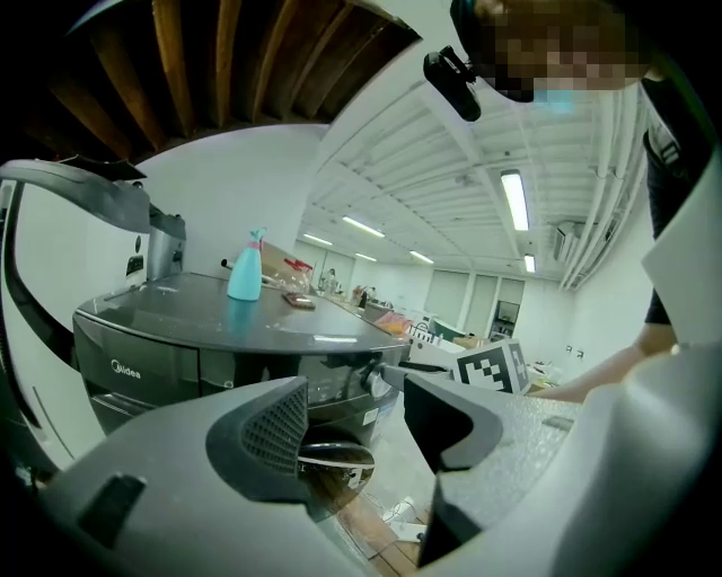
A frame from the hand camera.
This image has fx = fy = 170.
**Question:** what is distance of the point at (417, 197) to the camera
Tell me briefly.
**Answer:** Roughly 2.71 meters from the viewpoint.

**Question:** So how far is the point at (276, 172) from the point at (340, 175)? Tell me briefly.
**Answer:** Approximately 1.29 meters.

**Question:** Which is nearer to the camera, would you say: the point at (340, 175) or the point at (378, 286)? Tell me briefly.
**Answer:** The point at (340, 175), by the look of it.

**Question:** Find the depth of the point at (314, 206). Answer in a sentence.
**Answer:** The camera is 4.15 meters from the point at (314, 206).

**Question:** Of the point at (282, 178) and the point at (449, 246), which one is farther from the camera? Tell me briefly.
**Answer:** The point at (449, 246).

